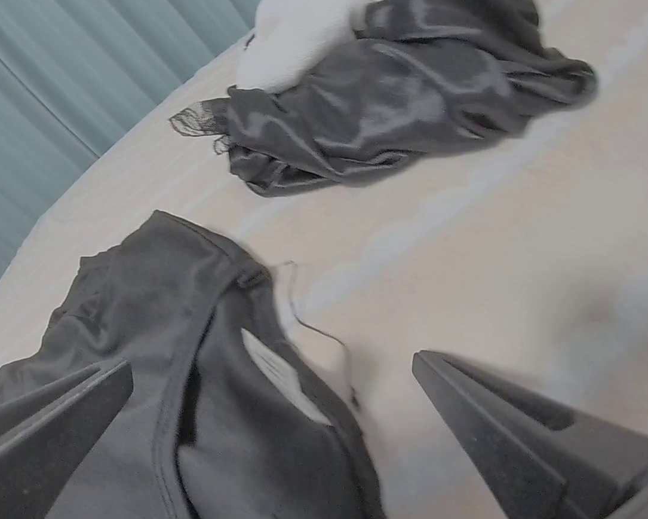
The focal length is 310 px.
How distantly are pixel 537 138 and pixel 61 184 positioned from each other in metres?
1.904

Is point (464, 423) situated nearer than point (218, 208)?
Yes

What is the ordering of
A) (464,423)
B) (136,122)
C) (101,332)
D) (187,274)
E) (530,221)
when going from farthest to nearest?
(136,122) → (101,332) → (187,274) → (530,221) → (464,423)

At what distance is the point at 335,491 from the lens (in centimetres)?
8.2

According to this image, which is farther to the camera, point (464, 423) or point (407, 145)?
point (407, 145)

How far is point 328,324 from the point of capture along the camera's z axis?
12.8 cm

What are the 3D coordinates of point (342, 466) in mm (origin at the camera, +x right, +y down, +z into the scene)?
(8, 63, 88)

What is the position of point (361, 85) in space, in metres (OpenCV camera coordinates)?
(0.023, -0.090, 0.148)

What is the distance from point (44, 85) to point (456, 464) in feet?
5.822

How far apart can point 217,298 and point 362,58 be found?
14.8 cm

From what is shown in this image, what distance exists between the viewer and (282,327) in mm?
137

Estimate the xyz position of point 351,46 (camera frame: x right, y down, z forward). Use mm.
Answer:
(21, -125, 160)

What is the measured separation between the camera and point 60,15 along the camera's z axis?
75.5 cm

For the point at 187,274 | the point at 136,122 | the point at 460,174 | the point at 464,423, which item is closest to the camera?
the point at 464,423

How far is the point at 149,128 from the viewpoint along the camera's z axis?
0.679 m

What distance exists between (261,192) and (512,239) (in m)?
0.150

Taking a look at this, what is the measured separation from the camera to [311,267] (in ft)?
0.489

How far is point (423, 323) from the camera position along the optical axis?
0.362ft

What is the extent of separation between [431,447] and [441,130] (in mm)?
126

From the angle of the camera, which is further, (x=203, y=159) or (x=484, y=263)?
(x=203, y=159)

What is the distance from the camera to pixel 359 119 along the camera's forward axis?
0.149 m

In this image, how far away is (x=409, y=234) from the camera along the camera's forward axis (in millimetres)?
133

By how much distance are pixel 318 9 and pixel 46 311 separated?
448mm
